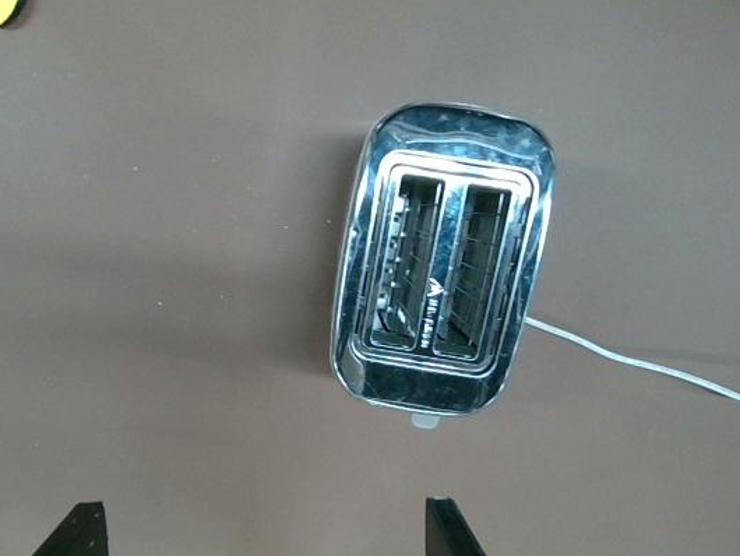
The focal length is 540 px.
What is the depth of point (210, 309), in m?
0.633
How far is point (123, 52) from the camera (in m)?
0.582
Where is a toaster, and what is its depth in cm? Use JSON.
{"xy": [447, 296], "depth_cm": 43.5}
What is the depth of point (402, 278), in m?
0.476
